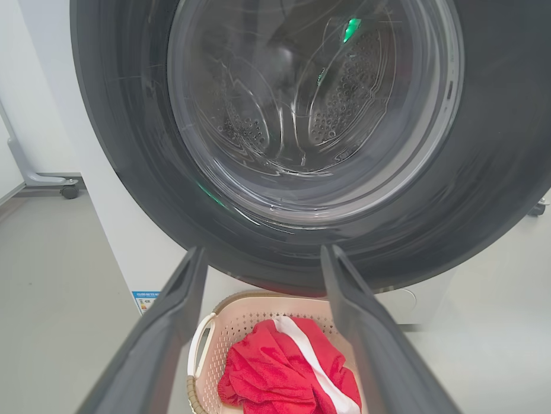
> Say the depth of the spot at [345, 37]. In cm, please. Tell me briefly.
About 34.9 centimeters.
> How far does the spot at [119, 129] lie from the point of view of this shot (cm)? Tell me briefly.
The camera is 32.9 centimeters from the spot at [119, 129].
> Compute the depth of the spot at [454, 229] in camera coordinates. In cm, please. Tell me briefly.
Roughly 32.3 centimeters from the viewpoint.
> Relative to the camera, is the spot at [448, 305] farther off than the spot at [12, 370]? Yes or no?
Yes.
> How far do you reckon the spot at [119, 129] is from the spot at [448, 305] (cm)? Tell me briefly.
Looks like 73.4 centimeters.
